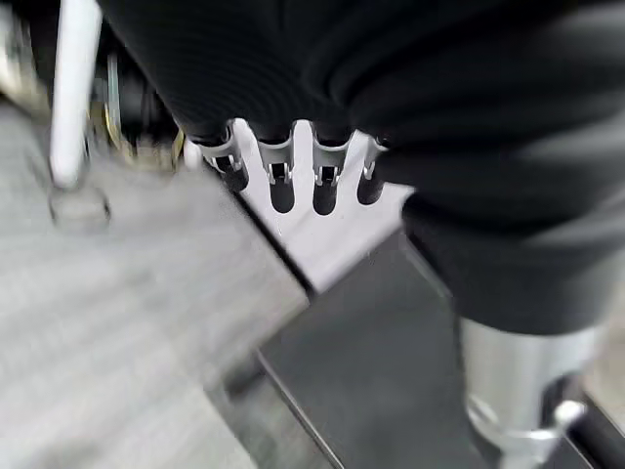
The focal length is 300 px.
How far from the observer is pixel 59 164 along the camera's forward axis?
745mm

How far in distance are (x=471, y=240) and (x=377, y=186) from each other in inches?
3.92

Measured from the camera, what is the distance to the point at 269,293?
92.5 centimetres

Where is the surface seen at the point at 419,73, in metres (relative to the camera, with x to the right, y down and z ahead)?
(0.017, -0.029, 0.051)

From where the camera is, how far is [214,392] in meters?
0.69

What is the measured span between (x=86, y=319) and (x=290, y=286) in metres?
0.53

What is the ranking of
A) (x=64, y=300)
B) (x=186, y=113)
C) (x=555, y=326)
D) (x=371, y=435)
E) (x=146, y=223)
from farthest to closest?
(x=146, y=223) > (x=64, y=300) > (x=371, y=435) > (x=186, y=113) > (x=555, y=326)

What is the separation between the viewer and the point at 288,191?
17.5 centimetres

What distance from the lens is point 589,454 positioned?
0.31 metres

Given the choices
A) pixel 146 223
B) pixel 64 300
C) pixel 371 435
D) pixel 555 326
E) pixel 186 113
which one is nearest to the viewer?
pixel 555 326

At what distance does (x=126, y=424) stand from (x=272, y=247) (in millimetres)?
604

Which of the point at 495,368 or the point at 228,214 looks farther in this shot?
the point at 228,214

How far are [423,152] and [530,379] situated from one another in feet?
0.20

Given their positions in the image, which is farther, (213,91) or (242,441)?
(242,441)

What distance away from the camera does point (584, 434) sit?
12.25 inches

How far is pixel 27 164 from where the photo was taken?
2.311 feet

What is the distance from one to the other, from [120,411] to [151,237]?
40.7cm

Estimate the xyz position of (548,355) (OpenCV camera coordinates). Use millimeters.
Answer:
(52, 24, 69)

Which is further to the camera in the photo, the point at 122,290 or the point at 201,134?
the point at 122,290

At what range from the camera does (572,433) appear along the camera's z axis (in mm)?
317

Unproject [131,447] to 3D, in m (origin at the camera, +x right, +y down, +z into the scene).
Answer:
(-0.339, 0.356, 0.554)

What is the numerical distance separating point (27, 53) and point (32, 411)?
2.447 feet

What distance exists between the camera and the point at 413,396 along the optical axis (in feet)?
1.37
